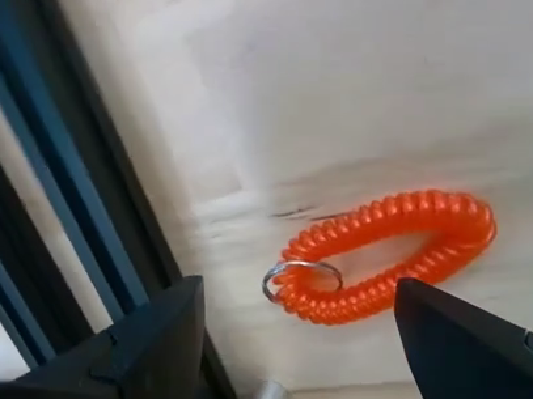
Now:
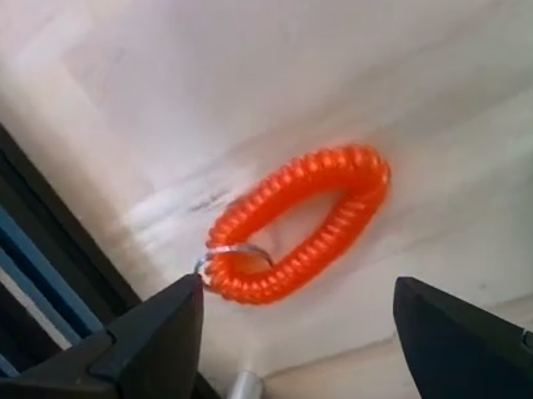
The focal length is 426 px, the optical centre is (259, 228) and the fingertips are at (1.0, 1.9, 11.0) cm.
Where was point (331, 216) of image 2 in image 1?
[421, 256]
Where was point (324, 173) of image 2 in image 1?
[431, 214]
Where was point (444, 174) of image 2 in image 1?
out of view
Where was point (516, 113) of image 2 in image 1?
out of view
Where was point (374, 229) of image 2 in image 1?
[461, 277]
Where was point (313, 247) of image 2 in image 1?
[394, 281]
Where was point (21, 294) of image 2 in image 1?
[73, 256]
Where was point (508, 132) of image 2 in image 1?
out of view
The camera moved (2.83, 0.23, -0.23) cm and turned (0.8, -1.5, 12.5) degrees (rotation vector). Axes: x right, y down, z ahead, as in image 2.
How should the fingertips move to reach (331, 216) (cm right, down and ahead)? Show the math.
Same point in image 1: (421, 256)
Lens distortion: small
Without the rotation = (421, 256) rotated by (-0.8, 1.5, -12.5) degrees = (437, 225)
Disparity in x = 437 - 331 = 106 px
Pixels from centre = 437 - 259 = 178 px
Depth = (focal length × move right - pixels from centre × move ahead) / disparity = (426 × 2.83 - 178 × (-0.23)) / 106 = (1205.58 - (-40.94)) / 106 = 1246.52 / 106 = 11.8 cm
Right of the camera = (x - centre x) × depth / focal length = (331 - 259) × 11.8 / 426 = 2.0 cm
Down from the camera = (y - centre y) × depth / focal length = (216 - 228) × 11.8 / 426 = -0.3 cm
From the fingertips = (right, down, depth) - fingertips = (2.0, -0.3, 11.8) - (1.0, 1.9, 11.0) = (1.0, -2.2, 0.8) cm
Between the fingers? no
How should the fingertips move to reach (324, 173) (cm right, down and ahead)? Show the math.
Same point in image 1: (431, 214)
Lens distortion: small
Without the rotation = (431, 214) rotated by (-0.8, 1.5, -12.5) degrees = (437, 181)
Disparity in x = 437 - 324 = 113 px
Pixels from centre = 437 - 259 = 178 px
Depth = (focal length × move right - pixels from centre × move ahead) / disparity = (426 × 2.83 - 178 × (-0.23)) / 113 = (1205.58 - (-40.94)) / 113 = 1246.52 / 113 = 11.0 cm
Right of the camera = (x - centre x) × depth / focal length = (324 - 259) × 11.0 / 426 = 1.7 cm
Down from the camera = (y - centre y) × depth / focal length = (173 - 228) × 11.0 / 426 = -1.4 cm
From the fingertips = (right, down, depth) - fingertips = (1.7, -1.4, 11.0) - (1.0, 1.9, 11.0) = (0.7, -3.3, 0.0) cm
Between the fingers? no
